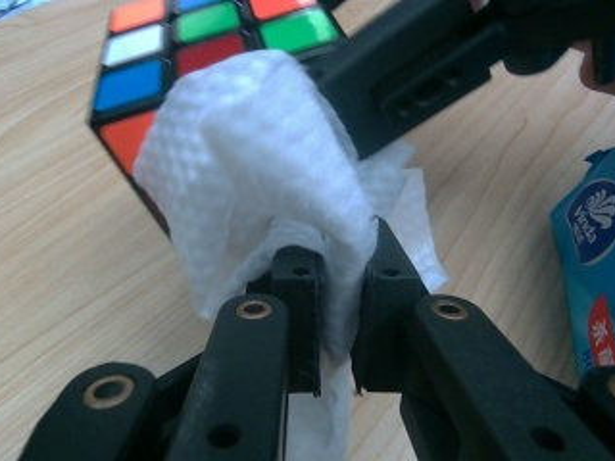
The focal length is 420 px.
Prompt: Does the cube near [172, 58] sit beyond the 6cm mark from the camera?
Response: Yes

Prompt: Quick one: depth of pixel [502, 41]?
Response: It's roughly 7.7cm from the lens.

Prompt: what's the real distance pixel [421, 112] to pixel [594, 160]
Response: Best guess: 13.1cm.

